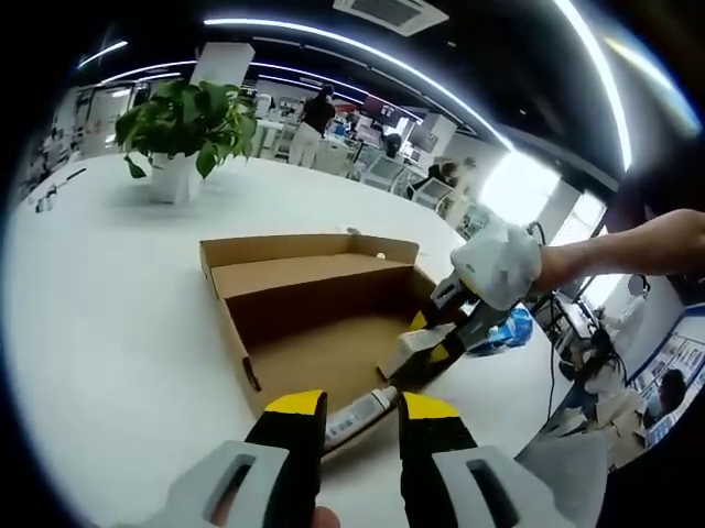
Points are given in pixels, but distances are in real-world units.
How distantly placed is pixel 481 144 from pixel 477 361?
228.40 inches

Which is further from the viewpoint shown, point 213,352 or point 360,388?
point 360,388

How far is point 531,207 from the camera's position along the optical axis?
11.482ft

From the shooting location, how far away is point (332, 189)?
0.810 meters

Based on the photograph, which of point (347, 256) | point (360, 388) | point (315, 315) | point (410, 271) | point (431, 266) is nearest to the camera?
point (360, 388)

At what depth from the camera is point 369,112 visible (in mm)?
2433

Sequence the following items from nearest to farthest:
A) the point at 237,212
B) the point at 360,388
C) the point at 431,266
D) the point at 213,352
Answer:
the point at 213,352
the point at 360,388
the point at 237,212
the point at 431,266

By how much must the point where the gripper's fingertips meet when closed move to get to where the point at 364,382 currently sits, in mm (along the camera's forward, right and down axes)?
(144, 3, 68)

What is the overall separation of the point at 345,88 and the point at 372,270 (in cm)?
599.6

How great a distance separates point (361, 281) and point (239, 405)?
21.2cm

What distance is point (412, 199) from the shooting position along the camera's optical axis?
2779 mm

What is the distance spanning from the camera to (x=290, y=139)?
7.551 feet

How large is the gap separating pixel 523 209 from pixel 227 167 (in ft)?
16.042

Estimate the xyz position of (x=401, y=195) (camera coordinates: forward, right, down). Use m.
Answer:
(3.026, 0.531, -1.266)

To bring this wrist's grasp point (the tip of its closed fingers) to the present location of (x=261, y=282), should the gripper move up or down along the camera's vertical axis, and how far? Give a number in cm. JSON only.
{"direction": "up", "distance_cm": 5.5}

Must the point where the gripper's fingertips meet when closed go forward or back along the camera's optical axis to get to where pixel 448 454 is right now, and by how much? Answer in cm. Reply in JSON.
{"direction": "back", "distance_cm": 6.9}

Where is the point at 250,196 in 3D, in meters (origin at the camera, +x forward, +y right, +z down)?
(0.531, -0.299, -0.239)

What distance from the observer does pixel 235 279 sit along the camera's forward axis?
0.230 m

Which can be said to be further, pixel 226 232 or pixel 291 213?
pixel 291 213

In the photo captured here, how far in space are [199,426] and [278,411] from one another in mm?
168

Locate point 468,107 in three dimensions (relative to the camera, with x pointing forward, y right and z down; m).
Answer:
(3.046, 1.977, -3.364)

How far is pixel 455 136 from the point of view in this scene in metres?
4.744

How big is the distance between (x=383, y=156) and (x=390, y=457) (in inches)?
103.14

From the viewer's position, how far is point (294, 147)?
2.278 m

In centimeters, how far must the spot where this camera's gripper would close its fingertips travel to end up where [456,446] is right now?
7.3

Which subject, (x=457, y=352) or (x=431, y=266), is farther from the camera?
(x=431, y=266)

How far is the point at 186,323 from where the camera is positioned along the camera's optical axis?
222 millimetres
